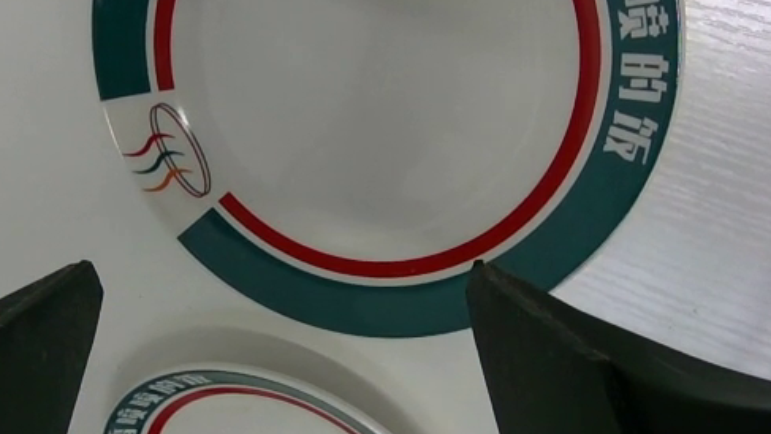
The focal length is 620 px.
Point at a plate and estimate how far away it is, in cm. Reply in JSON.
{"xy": [388, 38], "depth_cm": 21.4}
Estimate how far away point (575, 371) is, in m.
0.09
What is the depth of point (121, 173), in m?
0.28
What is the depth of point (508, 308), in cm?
11.9
